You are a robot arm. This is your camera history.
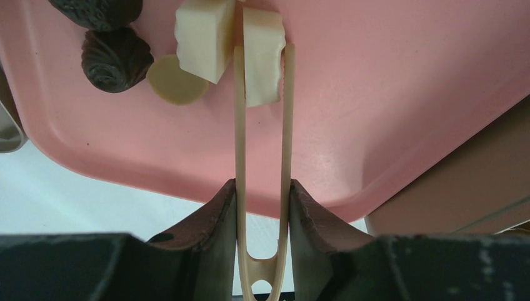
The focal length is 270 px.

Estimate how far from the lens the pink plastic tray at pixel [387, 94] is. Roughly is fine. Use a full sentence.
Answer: Looking through the camera, the pink plastic tray at pixel [387, 94] is about 14 centimetres away.
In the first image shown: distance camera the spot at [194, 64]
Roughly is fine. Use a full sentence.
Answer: The range from the camera to the spot at [194, 64] is 10 centimetres.
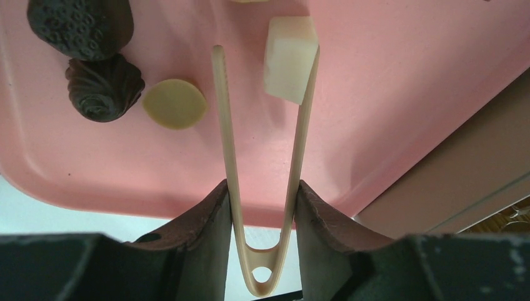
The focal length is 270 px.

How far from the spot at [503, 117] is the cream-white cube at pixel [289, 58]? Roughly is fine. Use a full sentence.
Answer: The estimated distance from the spot at [503, 117] to the cream-white cube at pixel [289, 58] is 12 centimetres.
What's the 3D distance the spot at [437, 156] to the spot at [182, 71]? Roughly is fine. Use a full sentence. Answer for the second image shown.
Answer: The spot at [437, 156] and the spot at [182, 71] sit about 16 centimetres from each other.
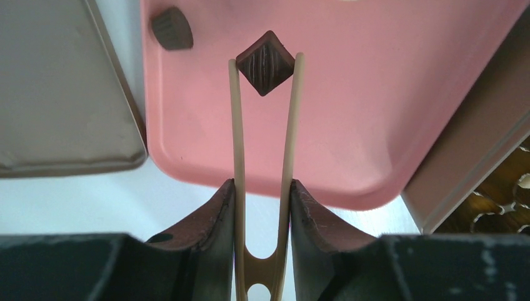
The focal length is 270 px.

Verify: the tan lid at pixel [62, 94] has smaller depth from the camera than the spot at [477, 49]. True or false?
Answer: False.
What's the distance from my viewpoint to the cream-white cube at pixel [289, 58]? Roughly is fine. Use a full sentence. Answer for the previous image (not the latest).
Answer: The camera's distance to the cream-white cube at pixel [289, 58] comes out to 10 centimetres.
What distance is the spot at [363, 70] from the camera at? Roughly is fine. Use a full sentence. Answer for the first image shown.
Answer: From where the picture was taken, the spot at [363, 70] is about 13 centimetres away.
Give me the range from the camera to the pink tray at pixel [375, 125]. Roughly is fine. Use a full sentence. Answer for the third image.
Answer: The camera's distance to the pink tray at pixel [375, 125] comes out to 21 centimetres.
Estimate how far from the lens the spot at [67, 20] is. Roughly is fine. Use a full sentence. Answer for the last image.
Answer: The spot at [67, 20] lies at roughly 18 centimetres from the camera.
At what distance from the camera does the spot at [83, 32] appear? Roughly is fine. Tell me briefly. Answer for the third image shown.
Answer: The spot at [83, 32] sits 18 centimetres from the camera.
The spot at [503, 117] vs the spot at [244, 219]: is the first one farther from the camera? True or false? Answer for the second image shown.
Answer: False.
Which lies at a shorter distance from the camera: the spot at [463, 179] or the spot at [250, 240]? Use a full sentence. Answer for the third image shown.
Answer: Of the spot at [463, 179] and the spot at [250, 240], the lower depth value goes to the spot at [463, 179].
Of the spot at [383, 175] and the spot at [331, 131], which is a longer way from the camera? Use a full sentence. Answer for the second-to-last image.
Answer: In terms of distance to the camera, between the spot at [383, 175] and the spot at [331, 131] the larger belongs to the spot at [383, 175].
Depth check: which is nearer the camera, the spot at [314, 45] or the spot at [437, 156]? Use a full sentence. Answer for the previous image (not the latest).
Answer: Between the spot at [314, 45] and the spot at [437, 156], the one more in the foreground is the spot at [314, 45].
